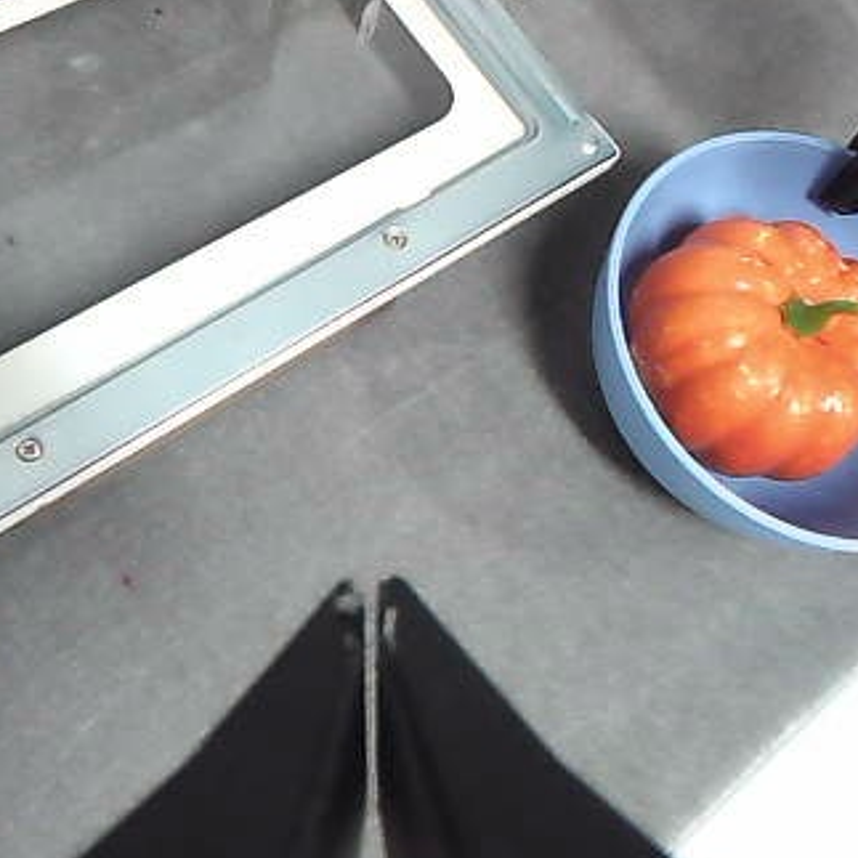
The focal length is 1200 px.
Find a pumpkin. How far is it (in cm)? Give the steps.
Pixel: (763, 333)
Endpoints: (686, 240), (852, 450)
Size in the image = √((852 − 686)² + (450 − 240)²) = 268 px
True size ≈ 8.1 cm
Distance from the camera = focal length × true size / size in the image = 1200 × 8.1 / 268 = 36.3 cm
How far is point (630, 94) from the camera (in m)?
0.46
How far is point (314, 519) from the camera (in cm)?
36.5
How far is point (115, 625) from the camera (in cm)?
33.8
